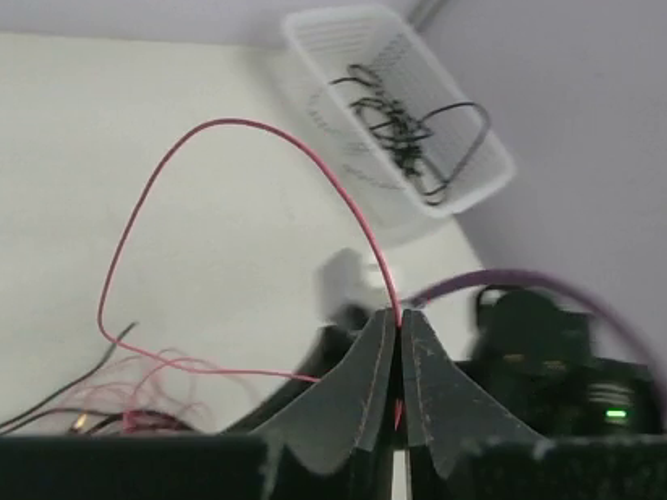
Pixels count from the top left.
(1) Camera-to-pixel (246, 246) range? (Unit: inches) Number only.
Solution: 30.1
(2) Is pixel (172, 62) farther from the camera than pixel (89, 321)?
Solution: Yes.
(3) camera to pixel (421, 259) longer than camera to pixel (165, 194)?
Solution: Yes.
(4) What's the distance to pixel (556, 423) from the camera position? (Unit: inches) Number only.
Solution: 13.1
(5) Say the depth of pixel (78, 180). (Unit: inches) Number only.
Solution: 27.6
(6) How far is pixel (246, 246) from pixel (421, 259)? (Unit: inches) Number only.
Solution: 10.6
